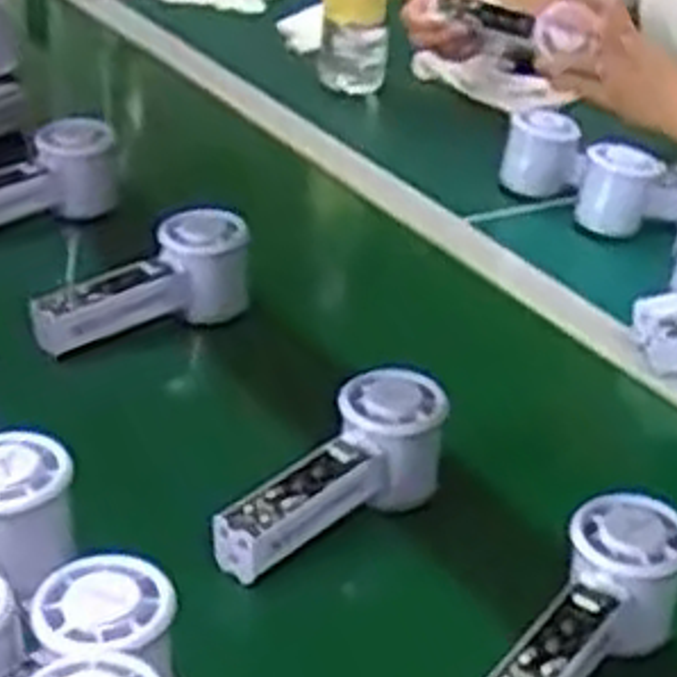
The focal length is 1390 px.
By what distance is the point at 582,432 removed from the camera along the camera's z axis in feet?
3.040

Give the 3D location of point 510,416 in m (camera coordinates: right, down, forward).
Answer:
(0.117, 0.054, 0.941)

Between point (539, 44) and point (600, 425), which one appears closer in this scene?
point (600, 425)

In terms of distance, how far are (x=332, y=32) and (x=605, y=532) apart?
0.796 m

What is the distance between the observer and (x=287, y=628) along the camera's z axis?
753 mm

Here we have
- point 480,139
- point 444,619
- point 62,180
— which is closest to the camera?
point 444,619

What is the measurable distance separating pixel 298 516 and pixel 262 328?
0.266m

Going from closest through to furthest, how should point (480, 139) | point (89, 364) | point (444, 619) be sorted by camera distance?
point (444, 619) < point (89, 364) < point (480, 139)

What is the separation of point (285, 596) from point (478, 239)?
1.536 feet

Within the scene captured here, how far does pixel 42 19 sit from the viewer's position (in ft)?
5.469

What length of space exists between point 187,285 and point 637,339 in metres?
0.300

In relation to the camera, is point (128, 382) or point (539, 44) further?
point (539, 44)

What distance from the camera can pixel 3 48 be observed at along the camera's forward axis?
132.6 cm

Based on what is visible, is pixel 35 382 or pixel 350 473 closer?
pixel 350 473

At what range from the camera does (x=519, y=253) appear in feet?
3.772

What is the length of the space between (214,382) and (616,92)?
531 mm

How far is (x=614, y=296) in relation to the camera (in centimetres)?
111.1

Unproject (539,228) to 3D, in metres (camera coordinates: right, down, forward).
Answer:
(0.166, -0.091, 1.146)

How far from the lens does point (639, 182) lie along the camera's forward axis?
110.3 centimetres

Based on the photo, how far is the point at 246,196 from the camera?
112.7 centimetres

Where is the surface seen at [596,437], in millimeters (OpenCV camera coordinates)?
(173, 66, 924)

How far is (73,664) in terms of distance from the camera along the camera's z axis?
1.759 feet

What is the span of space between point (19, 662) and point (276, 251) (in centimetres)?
66.3
